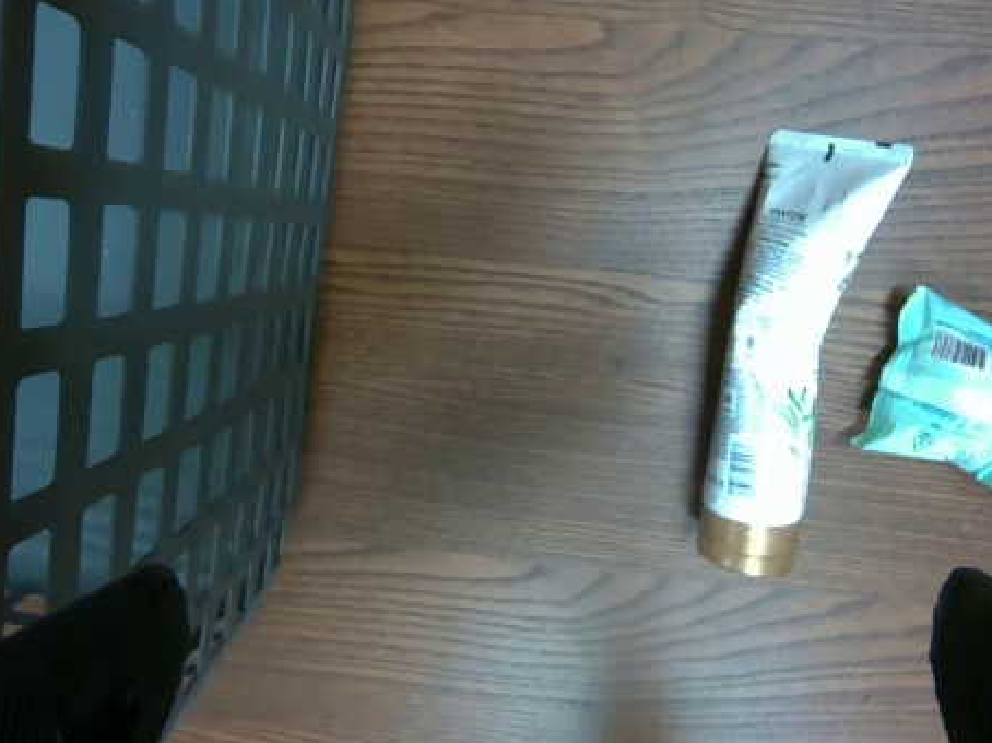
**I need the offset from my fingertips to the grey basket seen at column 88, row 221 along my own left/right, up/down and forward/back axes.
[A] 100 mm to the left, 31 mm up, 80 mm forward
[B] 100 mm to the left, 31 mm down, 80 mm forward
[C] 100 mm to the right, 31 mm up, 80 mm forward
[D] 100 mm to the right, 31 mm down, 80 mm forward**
[A]

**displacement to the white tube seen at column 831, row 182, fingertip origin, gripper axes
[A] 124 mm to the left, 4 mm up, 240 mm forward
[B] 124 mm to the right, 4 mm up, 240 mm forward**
[B]

